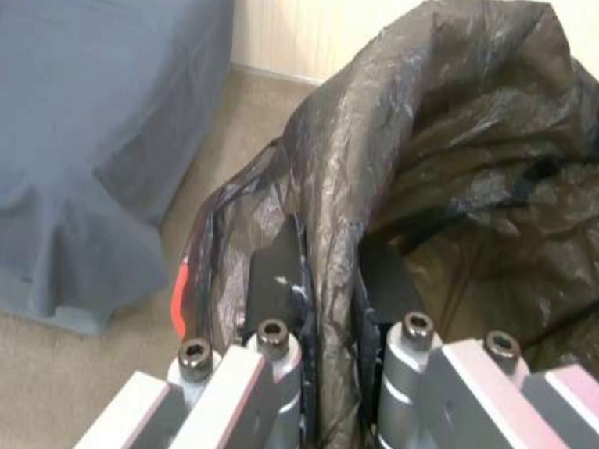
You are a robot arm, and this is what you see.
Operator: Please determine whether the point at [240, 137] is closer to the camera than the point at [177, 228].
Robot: nope
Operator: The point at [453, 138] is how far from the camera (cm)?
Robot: roughly 19.9 centimeters
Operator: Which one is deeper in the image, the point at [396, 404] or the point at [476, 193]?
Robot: the point at [476, 193]
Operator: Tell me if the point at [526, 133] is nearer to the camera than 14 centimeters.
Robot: nope
